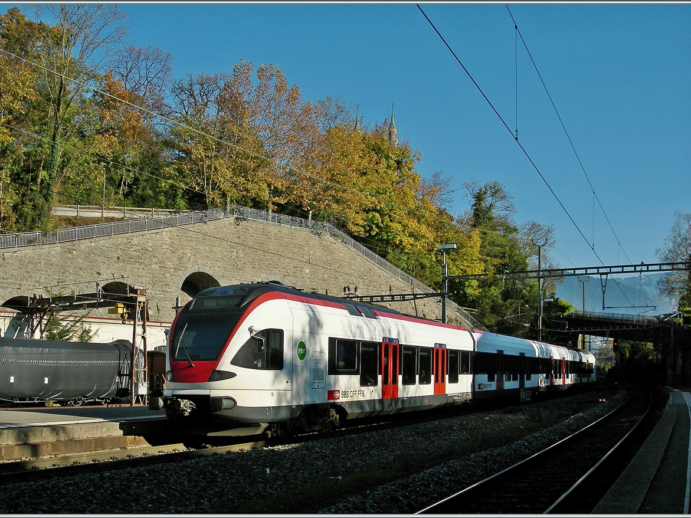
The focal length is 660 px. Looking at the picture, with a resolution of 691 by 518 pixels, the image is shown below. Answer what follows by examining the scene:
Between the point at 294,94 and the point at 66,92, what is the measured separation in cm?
1391

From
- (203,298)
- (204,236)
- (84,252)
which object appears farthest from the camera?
(204,236)

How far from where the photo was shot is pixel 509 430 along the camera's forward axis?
55.6 ft

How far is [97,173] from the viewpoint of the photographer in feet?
143

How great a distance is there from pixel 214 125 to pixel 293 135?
5.08 metres

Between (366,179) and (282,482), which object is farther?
(366,179)

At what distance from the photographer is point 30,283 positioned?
96.3ft

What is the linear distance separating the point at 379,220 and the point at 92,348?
3206 centimetres

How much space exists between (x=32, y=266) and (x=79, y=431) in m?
19.3

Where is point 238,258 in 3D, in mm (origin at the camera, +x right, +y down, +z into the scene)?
(-6623, -19, 40933)

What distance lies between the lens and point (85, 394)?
74.3ft

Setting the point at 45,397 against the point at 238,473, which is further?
the point at 45,397

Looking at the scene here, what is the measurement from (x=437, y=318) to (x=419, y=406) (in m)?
36.2

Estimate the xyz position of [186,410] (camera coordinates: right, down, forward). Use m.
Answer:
(-3.00, 2.87, 12.52)

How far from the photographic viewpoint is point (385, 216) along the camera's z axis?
52987 mm

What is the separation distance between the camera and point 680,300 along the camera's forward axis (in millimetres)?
61374

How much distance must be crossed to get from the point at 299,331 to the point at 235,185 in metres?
30.2

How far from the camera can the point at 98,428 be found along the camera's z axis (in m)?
12.9

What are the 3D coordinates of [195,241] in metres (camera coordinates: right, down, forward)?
(-8.64, -1.04, 38.13)

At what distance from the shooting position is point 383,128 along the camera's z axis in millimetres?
63954

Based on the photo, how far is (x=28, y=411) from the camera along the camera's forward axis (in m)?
18.6

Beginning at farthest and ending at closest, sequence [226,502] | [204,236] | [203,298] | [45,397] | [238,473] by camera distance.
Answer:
[204,236]
[45,397]
[203,298]
[238,473]
[226,502]

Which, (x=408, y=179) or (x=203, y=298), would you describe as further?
(x=408, y=179)
